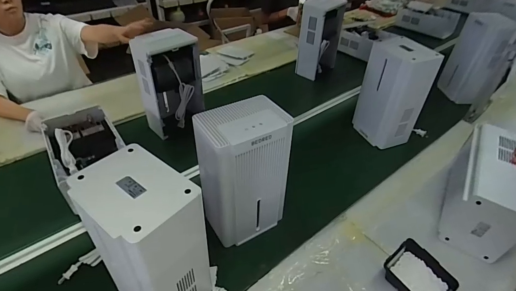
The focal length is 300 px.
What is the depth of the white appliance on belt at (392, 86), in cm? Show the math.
Edges: (414, 40), (369, 143)
Real size ≈ 40.4 cm
Size in the image = √((414 - 369)² + (143 - 40)²) = 112 px
Distance from the camera = focal length · real size / size in the image = 300 · 40.4 / 112 = 108.2 cm
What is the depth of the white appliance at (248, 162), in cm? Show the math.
Edges: (241, 100), (240, 244)
Real size ≈ 36.3 cm
Size in the image = √((241 - 240)² + (244 - 100)²) = 144 px
Distance from the camera = focal length · real size / size in the image = 300 · 36.3 / 144 = 75.6 cm
